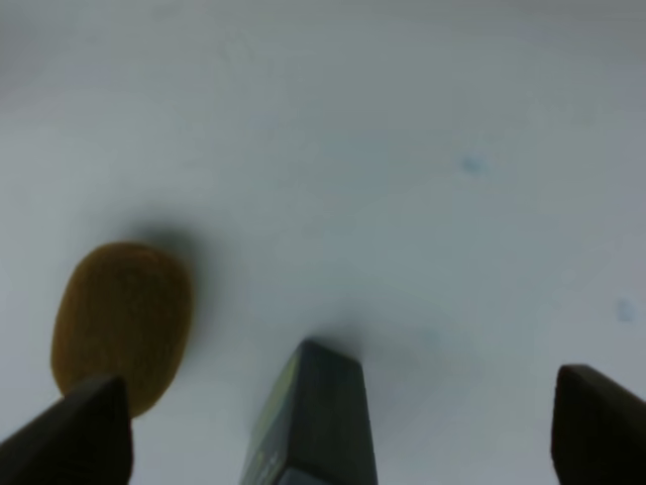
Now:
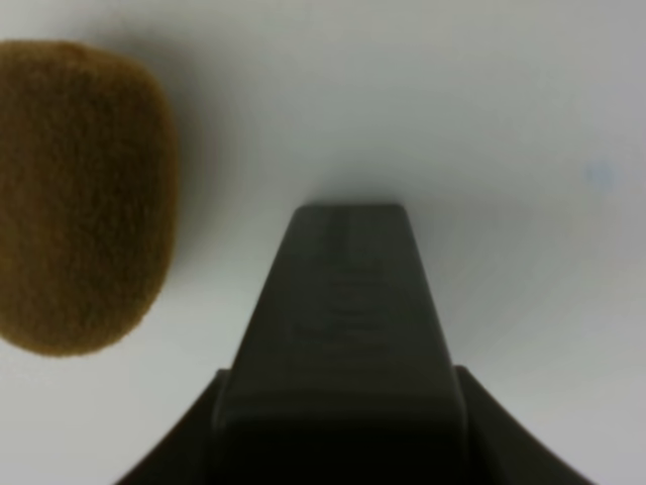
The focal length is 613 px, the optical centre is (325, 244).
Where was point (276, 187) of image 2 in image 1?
[244, 324]
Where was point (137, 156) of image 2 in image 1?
[175, 318]
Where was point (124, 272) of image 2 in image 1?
[158, 380]
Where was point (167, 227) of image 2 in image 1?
[183, 354]
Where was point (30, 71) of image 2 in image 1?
[128, 274]
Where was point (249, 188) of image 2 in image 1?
[228, 323]
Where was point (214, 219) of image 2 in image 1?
[203, 340]
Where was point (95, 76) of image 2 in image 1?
[160, 277]
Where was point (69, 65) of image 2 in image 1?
[148, 271]
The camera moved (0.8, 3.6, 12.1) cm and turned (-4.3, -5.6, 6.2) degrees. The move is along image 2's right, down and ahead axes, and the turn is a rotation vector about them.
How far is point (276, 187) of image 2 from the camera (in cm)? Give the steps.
Same point in image 1: (244, 324)
Lens distortion: small
With the camera's turn undone = (244, 324) rotated by (4.3, 5.6, -6.2) degrees = (311, 282)
Disparity in y = 282 - 187 = 95 px
Pixels from centre = 282 - 244 = 38 px
Depth = (focal length * move down - pixels from centre * move ahead) / disparity = (613 * 3.6 - 38 * 12.1) / 95 = (2206.8 - 459.8) / 95 = 1747 / 95 = 18.4 cm
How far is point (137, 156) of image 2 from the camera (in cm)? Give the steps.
Same point in image 1: (175, 318)
Lens distortion: small
With the camera's turn undone = (175, 318) rotated by (4.3, 5.6, -6.2) degrees = (244, 283)
Disparity in y = 283 - 156 = 127 px
Pixels from centre = 283 - 244 = 39 px
Depth = (focal length * move down - pixels from centre * move ahead) / disparity = (613 * 3.6 - 39 * 12.1) / 127 = (2206.8 - 471.9) / 127 = 1734.9 / 127 = 13.7 cm
